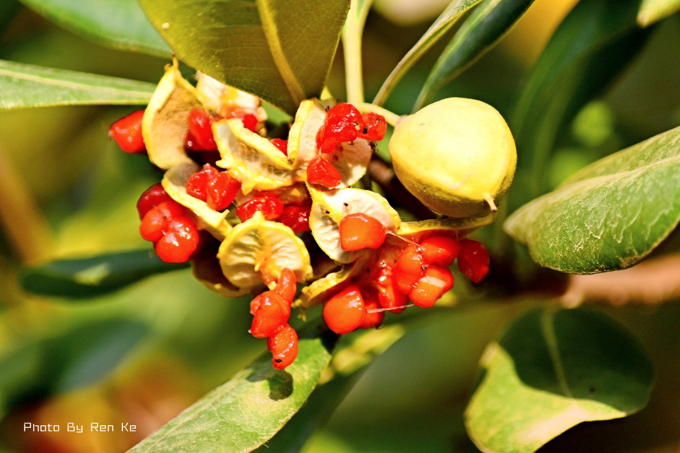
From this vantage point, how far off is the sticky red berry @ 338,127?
8.8 cm
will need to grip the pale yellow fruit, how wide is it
1.2 cm
